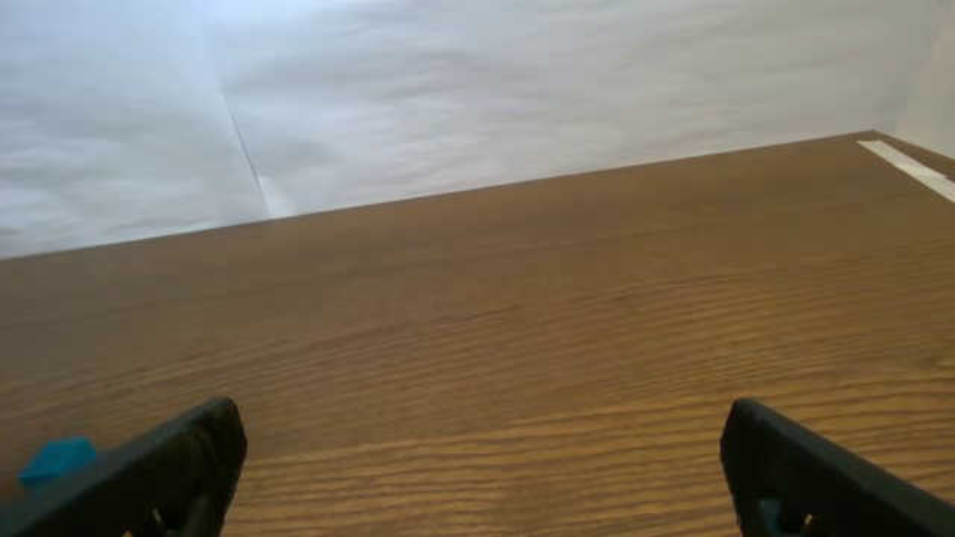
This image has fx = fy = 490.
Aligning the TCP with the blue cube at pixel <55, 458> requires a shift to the left.
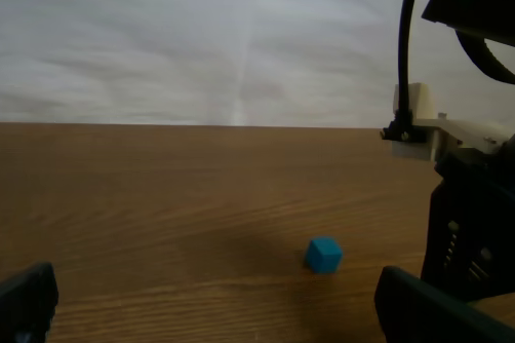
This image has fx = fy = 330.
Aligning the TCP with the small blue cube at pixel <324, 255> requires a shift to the right.
